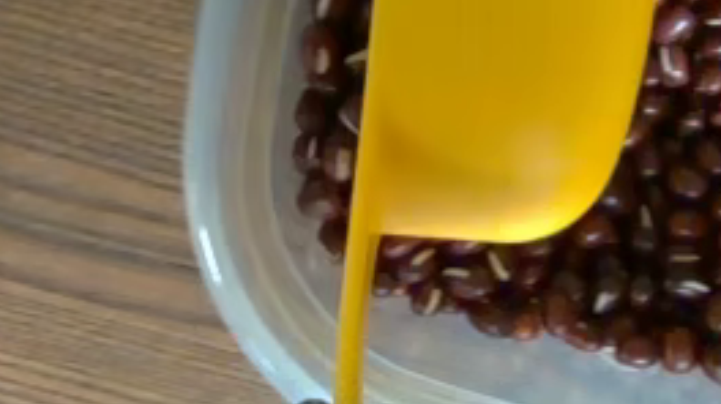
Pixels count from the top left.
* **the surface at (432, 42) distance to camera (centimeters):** 10.2
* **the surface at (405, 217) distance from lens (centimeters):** 10.9
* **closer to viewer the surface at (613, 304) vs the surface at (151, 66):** surface at (613, 304)
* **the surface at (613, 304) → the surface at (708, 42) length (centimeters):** 4.4
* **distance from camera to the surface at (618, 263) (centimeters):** 14.4
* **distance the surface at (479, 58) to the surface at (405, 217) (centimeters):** 2.1
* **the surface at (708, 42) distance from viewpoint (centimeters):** 13.8
